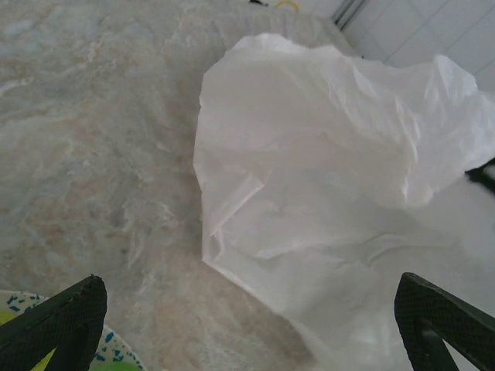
fingertips to the round speckled plate at (118, 348), forward component along the gripper's pointing direction only? Tell me briefly. -> 6.3 centimeters along the approach axis.
In the wrist camera image, what side-to-side and up-down translation aligns the tool tip with the round speckled plate at (118, 348)? Tell me briefly. -> 9.0 centimeters left and 12.1 centimeters down, then it's aligned.
